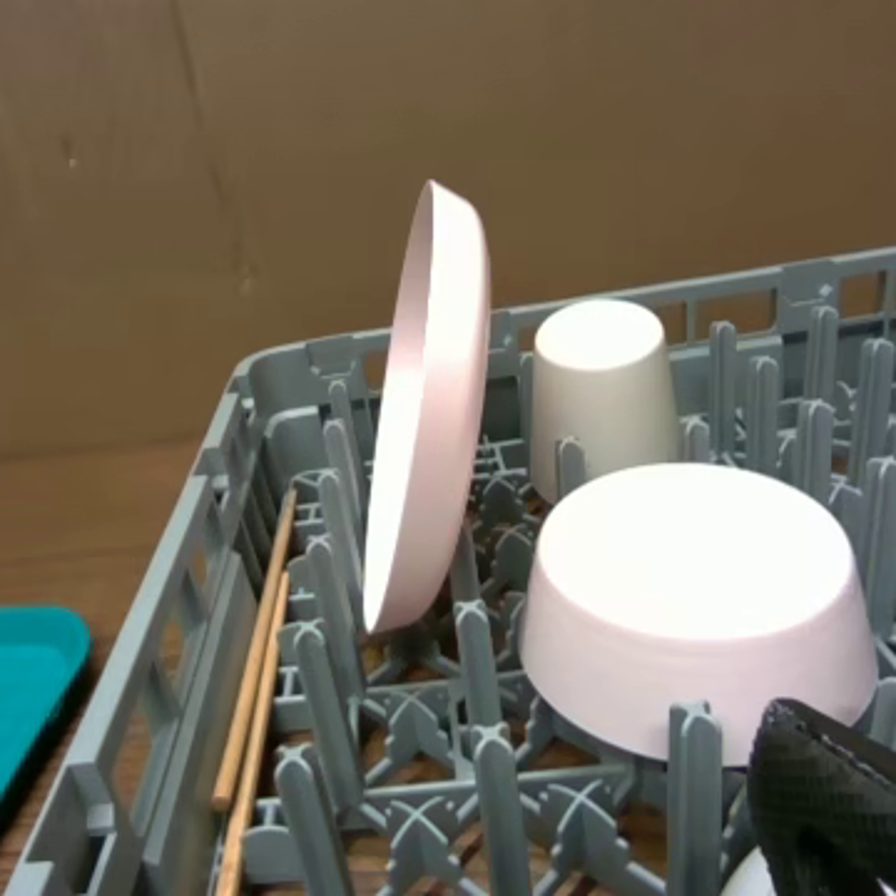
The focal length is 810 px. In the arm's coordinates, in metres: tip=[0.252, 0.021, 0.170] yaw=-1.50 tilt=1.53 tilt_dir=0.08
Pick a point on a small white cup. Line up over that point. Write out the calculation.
Small white cup: at (603, 374)
Spot straight below the gripper: below the picture
Offset right in the picture ≈ 0.091 m
Offset up in the picture ≈ 0.257 m
Picture right, in the arm's axes = (cos(yaw), sin(yaw)) = (cos(-1.50), sin(-1.50)) = (0.071, -0.997)
Picture up, in the arm's axes = (-sin(yaw), cos(yaw)) = (0.997, 0.071)
Move = offset right × picture right + offset up × picture up = 0.091 × (0.071, -0.997) + 0.257 × (0.997, 0.071) = (0.263, -0.072) m
Target = tip + move = (0.252, 0.021) + (0.263, -0.072) = (0.515, -0.051) m
Length of the move = √(0.263² + (-0.072)²) = 0.273 m
Lined up to begin with (within 0.02 m)? 0.273 ≥ 0.02, so no
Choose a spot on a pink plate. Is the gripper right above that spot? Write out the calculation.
Pink plate: at (431, 406)
Spot straight below the gripper: below the picture
Offset right in the picture ≈ 0.016 m
Offset up in the picture ≈ 0.162 m
Picture right, in the arm's axes = (cos(yaw), sin(yaw)) = (cos(-1.50), sin(-1.50)) = (0.071, -0.997)
Picture up, in the arm's axes = (-sin(yaw), cos(yaw)) = (0.997, 0.071)
Move = offset right × picture right + offset up × picture up = 0.016 × (0.071, -0.997) + 0.162 × (0.997, 0.071) = (0.163, -0.004) m
Target = tip + move = (0.252, 0.021) + (0.163, -0.004) = (0.415, 0.017) m
Length of the move = √(0.163² + (-0.004)²) = 0.163 m
Lined up (within 0.02 m)? 0.163 ≥ 0.02, so no
